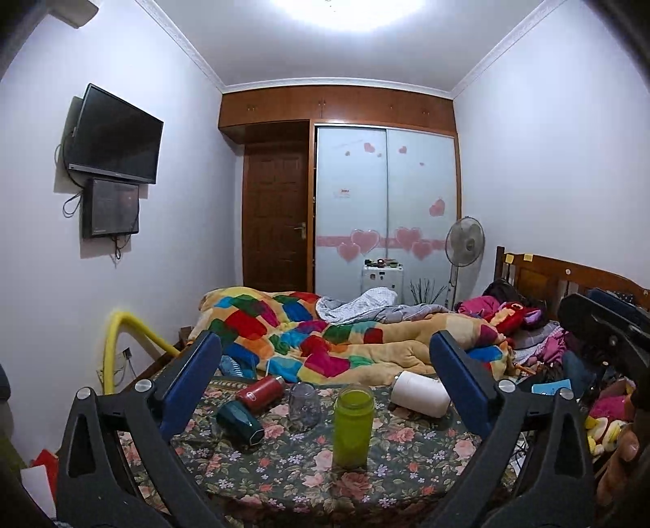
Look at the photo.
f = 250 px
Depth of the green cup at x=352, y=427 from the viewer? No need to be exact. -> Depth: 31 centimeters.
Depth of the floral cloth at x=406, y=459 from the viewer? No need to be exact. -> Depth: 34 centimeters.
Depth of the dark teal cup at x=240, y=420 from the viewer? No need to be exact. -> Depth: 39 centimeters.
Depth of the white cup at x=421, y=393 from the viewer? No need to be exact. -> Depth: 45 centimeters.
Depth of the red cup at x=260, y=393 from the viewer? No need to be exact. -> Depth: 50 centimeters.
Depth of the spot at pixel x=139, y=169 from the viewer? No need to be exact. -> Depth: 110 centimeters.
